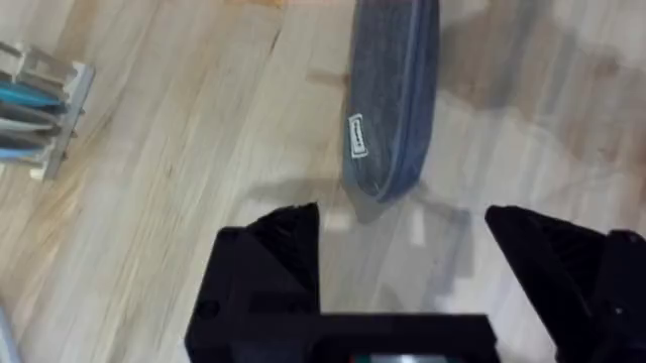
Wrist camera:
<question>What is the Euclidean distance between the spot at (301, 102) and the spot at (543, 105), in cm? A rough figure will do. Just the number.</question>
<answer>25</answer>
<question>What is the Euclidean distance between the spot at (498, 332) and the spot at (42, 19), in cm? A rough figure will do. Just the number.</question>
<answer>58</answer>
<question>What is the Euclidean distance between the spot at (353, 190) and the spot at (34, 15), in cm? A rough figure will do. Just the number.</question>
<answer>40</answer>
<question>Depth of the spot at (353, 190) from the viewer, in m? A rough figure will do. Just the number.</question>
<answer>0.37</answer>
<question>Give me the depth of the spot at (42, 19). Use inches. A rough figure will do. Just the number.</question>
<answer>16</answer>
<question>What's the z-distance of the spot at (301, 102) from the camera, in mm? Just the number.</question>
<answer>383</answer>
